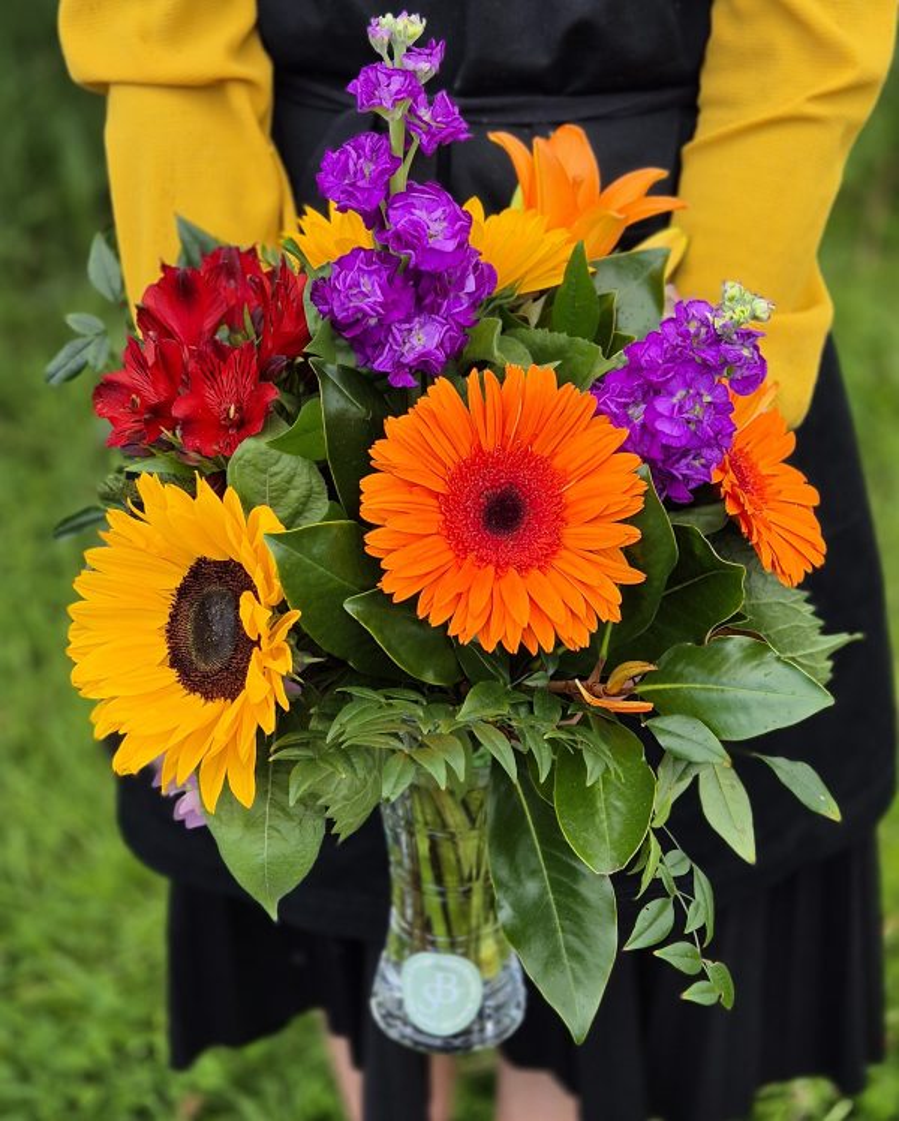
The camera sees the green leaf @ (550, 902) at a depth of 86.2 cm.
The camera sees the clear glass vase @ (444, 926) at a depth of 95.5 cm.
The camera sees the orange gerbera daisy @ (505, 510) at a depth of 80.0 cm.
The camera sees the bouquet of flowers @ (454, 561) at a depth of 79.4 cm.
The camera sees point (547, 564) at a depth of 79.6 cm.
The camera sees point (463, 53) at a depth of 104.0 cm.
